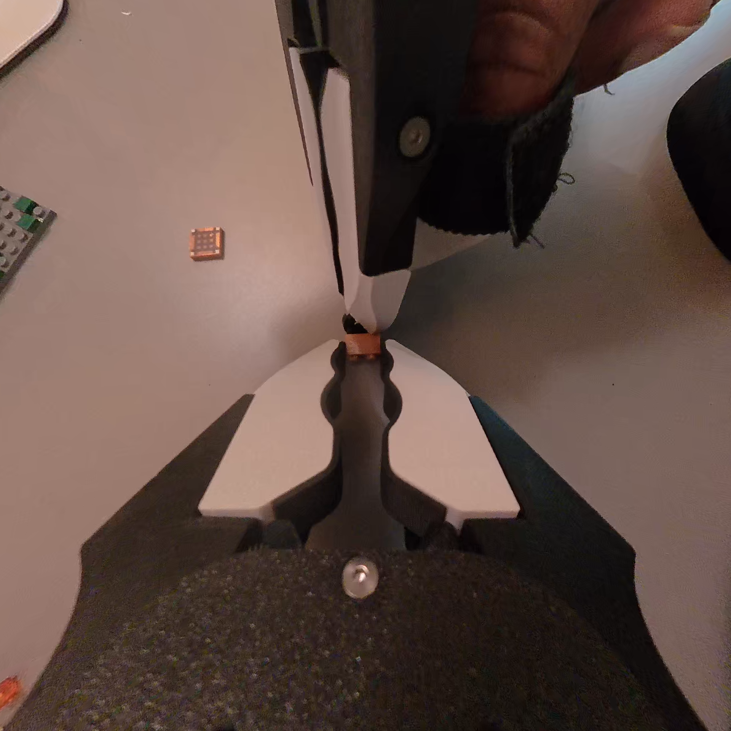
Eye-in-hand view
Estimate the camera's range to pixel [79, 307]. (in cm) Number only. 15.9
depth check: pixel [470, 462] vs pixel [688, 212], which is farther pixel [688, 212]
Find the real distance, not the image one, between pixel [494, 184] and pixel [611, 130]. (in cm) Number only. 16.3
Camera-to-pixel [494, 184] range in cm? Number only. 6.9
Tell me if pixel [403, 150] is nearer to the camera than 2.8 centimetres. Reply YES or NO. NO.
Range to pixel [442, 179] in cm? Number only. 7.1
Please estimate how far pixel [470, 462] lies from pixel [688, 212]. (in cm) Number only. 18.6
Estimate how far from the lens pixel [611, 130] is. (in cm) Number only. 16.3
